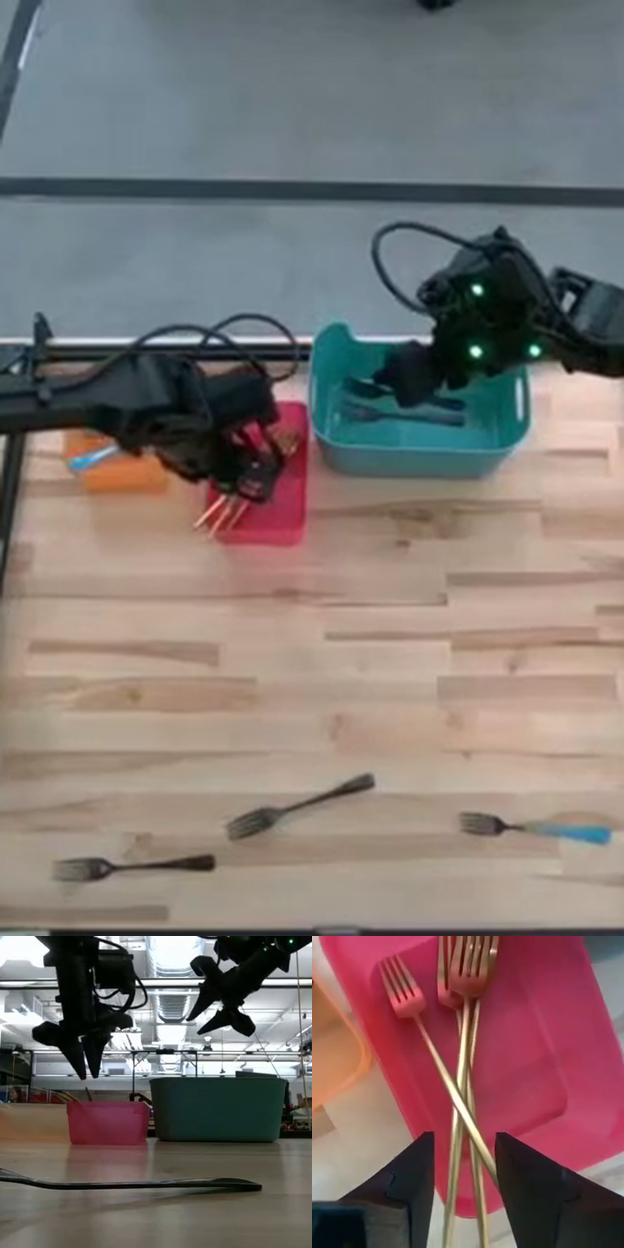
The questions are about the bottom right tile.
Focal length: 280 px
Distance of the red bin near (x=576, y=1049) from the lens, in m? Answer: 0.200 m
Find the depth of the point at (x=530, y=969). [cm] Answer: 20.6 cm
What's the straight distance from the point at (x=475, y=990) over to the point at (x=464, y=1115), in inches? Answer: 3.7 in
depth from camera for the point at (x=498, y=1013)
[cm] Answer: 21.8 cm
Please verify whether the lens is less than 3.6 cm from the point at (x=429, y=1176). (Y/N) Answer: N
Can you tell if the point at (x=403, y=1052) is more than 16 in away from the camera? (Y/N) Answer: N
